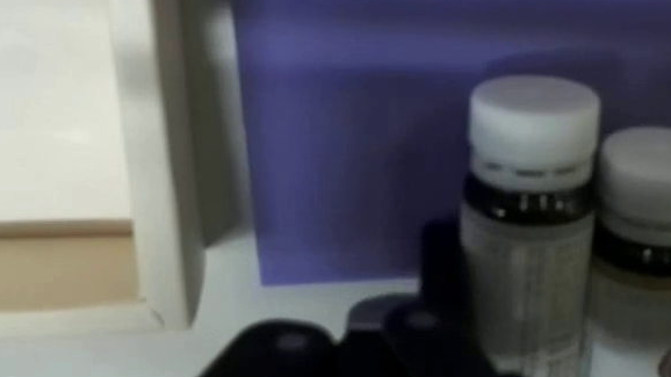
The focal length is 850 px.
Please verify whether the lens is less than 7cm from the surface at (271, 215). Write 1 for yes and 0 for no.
0

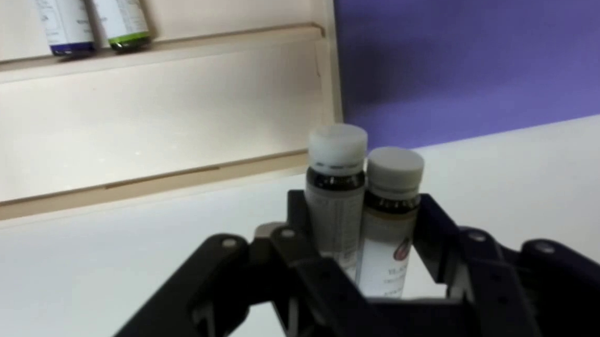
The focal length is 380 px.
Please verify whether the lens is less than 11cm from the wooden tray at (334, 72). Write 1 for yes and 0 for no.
0

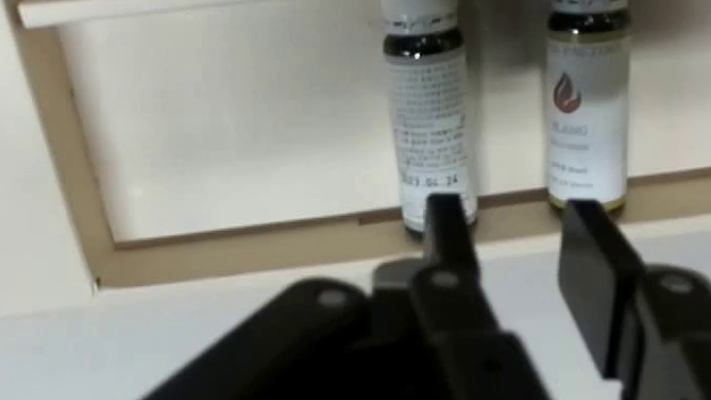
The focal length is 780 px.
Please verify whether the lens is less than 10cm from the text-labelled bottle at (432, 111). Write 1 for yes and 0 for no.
0

